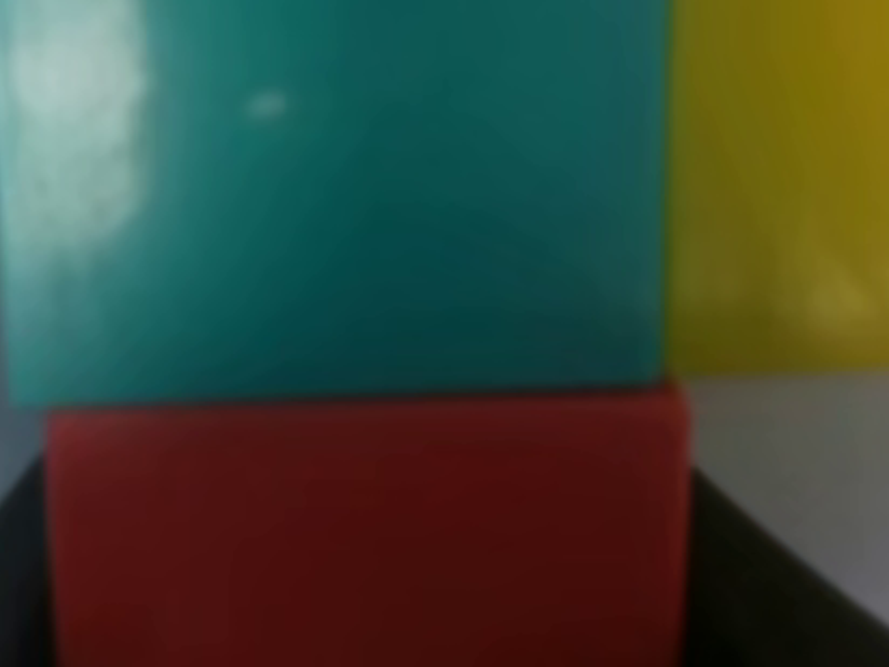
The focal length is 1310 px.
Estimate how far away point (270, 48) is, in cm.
8.6
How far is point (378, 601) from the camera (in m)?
0.10
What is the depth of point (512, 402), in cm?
9.2
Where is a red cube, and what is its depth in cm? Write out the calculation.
Location: (363, 527)
Edge pixels: (48, 529), (687, 529)
Span in the image = 687 − 48 = 639 px
Actual span ≈ 4.6 cm
Distance = focal length × actual span / span in the image = 1310 × 4.6 / 639 = 9.4 cm
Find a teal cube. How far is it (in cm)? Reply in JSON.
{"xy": [329, 61], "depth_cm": 8.6}
